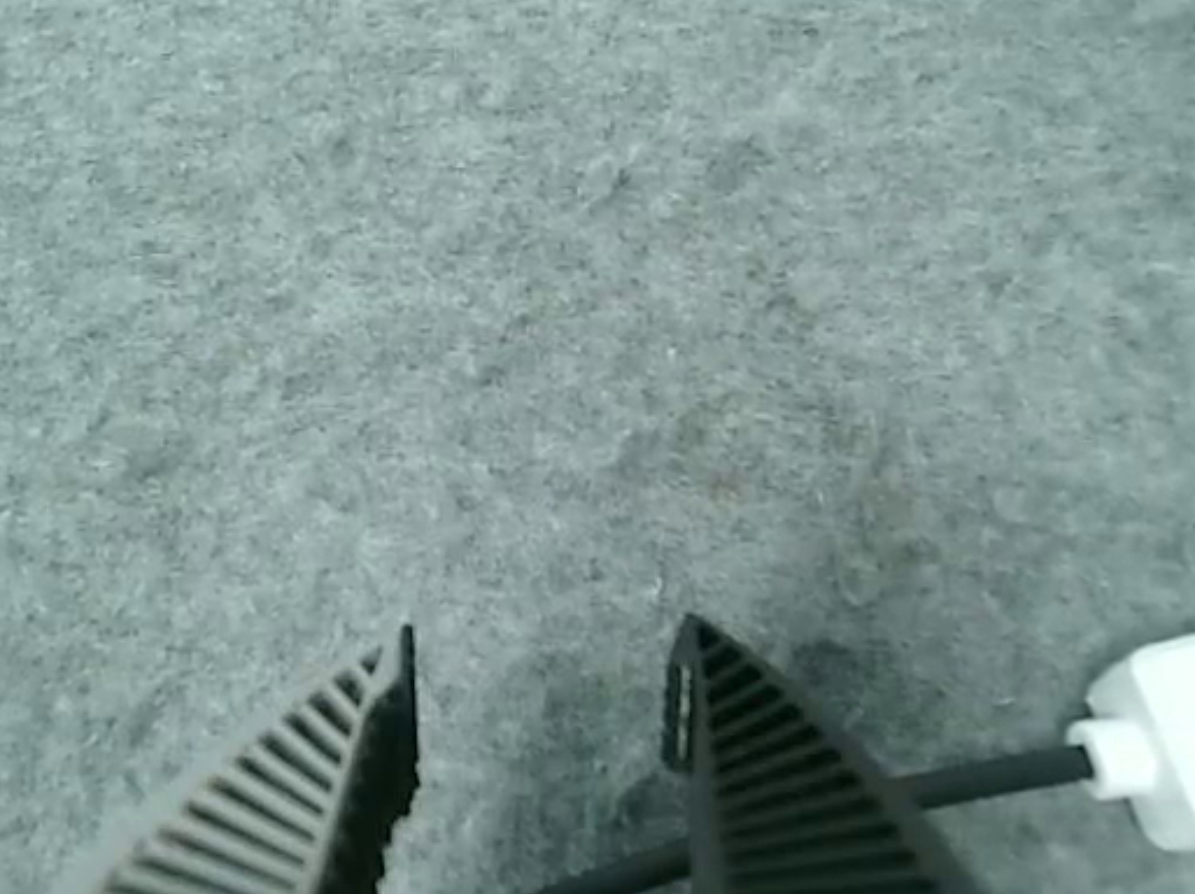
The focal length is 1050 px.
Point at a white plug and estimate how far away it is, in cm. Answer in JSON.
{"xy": [1179, 736], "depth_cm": 15.0}
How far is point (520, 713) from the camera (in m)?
0.18
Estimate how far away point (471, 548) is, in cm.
20.1
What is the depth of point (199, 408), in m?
0.22
